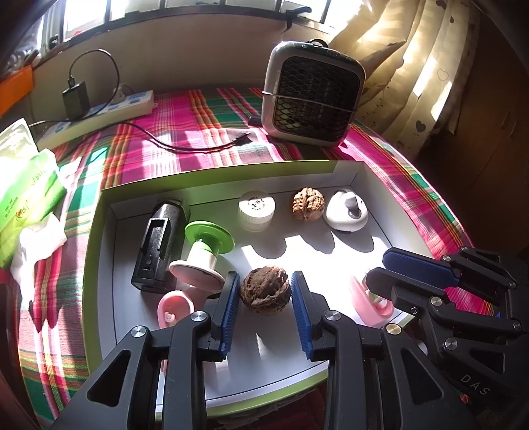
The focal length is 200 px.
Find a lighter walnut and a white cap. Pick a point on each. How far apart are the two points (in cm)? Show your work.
Lighter walnut: at (307, 203), depth ≈ 15.2 cm
White cap: at (256, 206), depth ≈ 14.5 cm
Offset across the image ≈ 3.8 cm
Depth offset = 15.2 - 14.5 = 0.7 cm
Total distance = √(offset across the image² + depth offset²) = √(3.8² + 0.7²) = 3.9 cm
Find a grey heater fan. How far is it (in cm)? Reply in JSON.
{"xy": [312, 94], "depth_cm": 19.1}
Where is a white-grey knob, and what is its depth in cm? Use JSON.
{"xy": [345, 210], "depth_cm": 16.1}
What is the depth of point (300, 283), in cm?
10.2
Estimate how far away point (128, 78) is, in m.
0.300
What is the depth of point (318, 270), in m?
0.143
